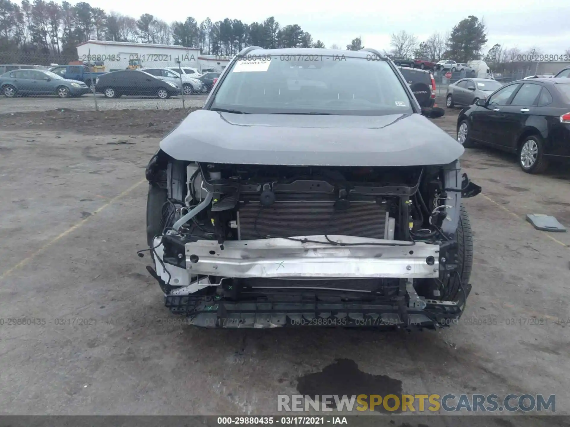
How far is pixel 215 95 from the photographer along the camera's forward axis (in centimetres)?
391

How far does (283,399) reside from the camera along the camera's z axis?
260 centimetres

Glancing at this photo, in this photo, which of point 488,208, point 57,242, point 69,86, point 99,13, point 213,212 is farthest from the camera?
point 99,13

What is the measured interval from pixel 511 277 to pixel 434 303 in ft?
5.74

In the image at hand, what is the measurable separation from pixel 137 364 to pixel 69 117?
44.8 ft

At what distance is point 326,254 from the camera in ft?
8.41

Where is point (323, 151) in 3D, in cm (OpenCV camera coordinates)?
(22, -35, 251)

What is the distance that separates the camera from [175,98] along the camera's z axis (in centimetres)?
2264

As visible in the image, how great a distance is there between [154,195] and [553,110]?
22.7 feet

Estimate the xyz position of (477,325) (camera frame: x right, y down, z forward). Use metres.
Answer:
(1.44, 0.84, 3.37)

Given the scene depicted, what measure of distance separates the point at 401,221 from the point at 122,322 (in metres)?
2.15

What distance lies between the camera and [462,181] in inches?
116

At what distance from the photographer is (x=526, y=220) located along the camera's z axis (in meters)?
5.66

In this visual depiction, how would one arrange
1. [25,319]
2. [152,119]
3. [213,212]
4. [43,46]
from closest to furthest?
1. [213,212]
2. [25,319]
3. [152,119]
4. [43,46]

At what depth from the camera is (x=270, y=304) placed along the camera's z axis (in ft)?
8.98

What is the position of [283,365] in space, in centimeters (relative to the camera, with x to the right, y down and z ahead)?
(-1, 98, 289)

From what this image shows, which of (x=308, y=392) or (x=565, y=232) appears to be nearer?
(x=308, y=392)

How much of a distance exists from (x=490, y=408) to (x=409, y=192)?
51.8 inches

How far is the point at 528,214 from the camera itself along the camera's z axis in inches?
226

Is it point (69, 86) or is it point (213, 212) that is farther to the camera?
point (69, 86)

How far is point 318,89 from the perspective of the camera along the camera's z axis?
3.89 metres

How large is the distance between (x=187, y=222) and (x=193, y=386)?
0.99 metres
